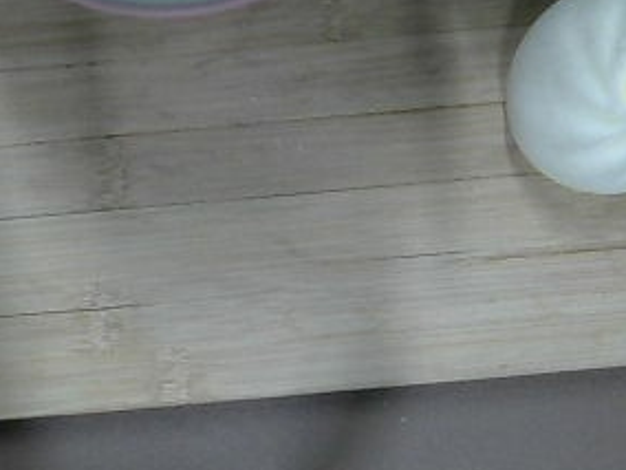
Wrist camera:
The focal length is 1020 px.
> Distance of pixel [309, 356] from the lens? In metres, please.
0.324
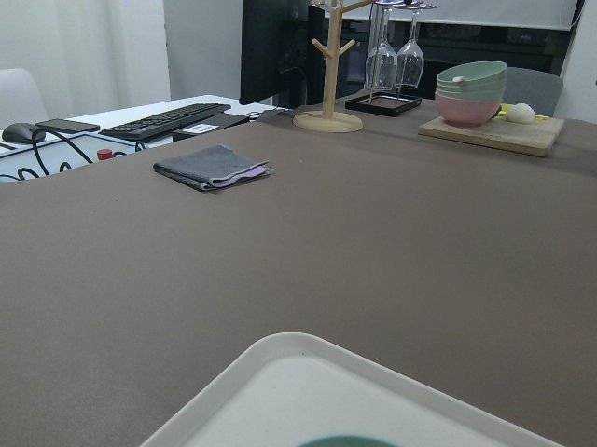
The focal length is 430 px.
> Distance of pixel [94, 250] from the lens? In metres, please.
0.409
